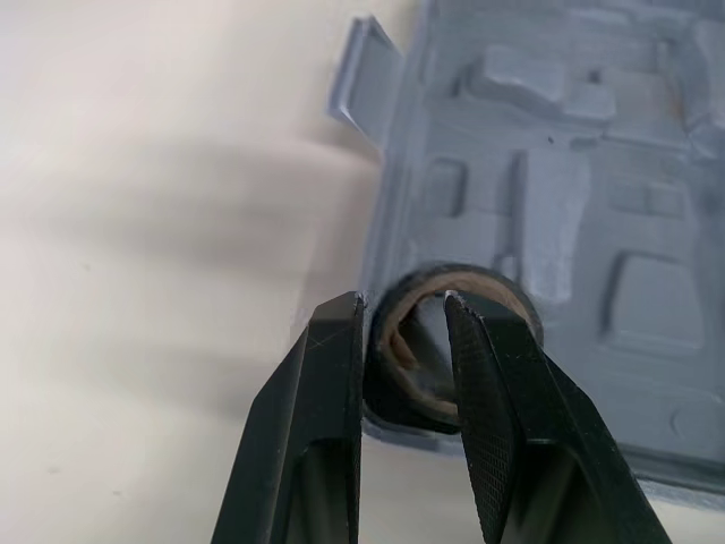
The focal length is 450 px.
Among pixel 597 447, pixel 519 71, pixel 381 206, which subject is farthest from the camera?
pixel 519 71

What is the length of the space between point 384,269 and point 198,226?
2.47 inches

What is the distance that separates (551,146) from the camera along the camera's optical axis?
15.1 cm

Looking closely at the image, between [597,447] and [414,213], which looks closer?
[597,447]

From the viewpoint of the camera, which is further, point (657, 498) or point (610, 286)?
point (610, 286)

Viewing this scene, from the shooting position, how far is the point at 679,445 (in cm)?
11.3

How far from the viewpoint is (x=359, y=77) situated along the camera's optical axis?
5.28 inches

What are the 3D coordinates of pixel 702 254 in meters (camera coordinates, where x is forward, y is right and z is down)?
(0.136, 0.105, -0.005)

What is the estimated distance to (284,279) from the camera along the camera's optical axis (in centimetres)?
13.4

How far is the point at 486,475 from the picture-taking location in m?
0.072

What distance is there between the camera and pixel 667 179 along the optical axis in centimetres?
14.8

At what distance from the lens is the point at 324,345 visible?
2.85 inches

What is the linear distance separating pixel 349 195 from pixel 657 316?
9.9 cm

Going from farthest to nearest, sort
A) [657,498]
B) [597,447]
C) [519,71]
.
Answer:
1. [519,71]
2. [657,498]
3. [597,447]

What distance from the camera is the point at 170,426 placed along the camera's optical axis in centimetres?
11.8

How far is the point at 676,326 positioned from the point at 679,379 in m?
0.015

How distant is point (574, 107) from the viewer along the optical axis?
152mm

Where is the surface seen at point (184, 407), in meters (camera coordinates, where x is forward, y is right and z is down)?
(0.120, -0.049, 0.038)

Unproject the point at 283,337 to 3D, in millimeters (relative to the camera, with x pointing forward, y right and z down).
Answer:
(127, -23, 19)

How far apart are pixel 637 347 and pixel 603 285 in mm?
20

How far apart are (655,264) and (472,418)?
0.297 feet

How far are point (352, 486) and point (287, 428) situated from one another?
12mm
